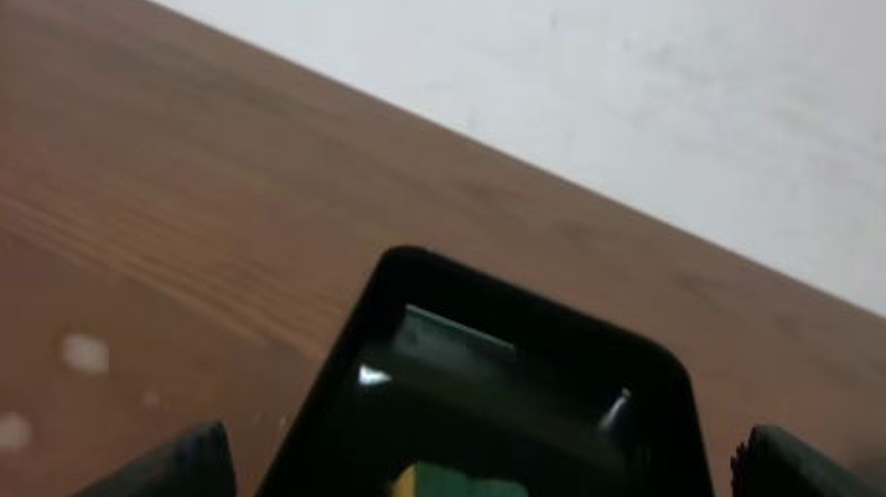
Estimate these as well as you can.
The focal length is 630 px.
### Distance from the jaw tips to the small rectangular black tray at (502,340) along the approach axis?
0.236 m

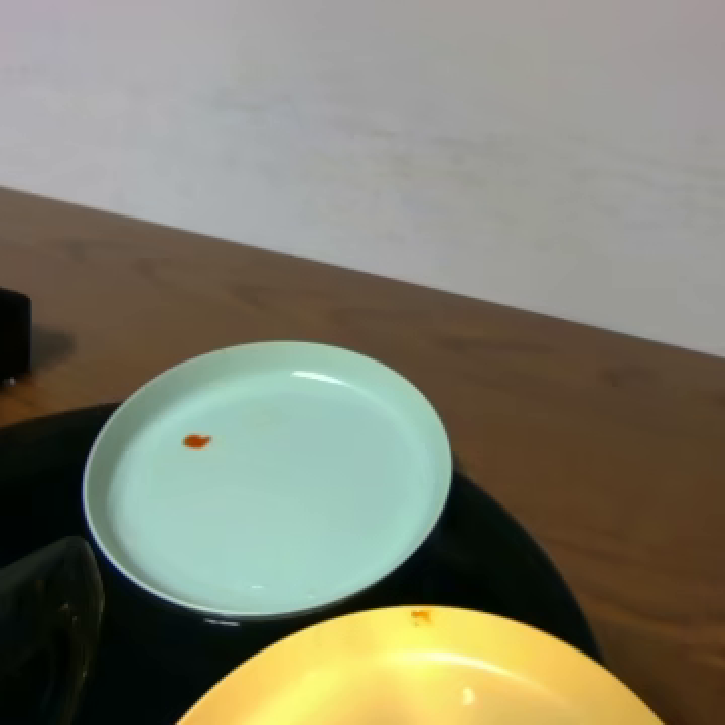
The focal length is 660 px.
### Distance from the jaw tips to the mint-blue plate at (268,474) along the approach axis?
0.222 m

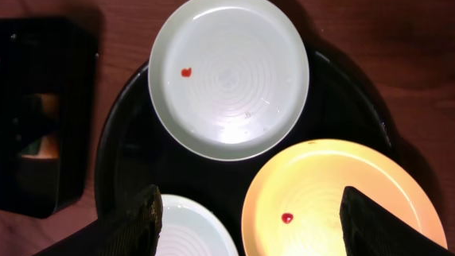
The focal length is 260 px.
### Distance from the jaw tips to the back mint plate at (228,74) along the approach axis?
0.221 m

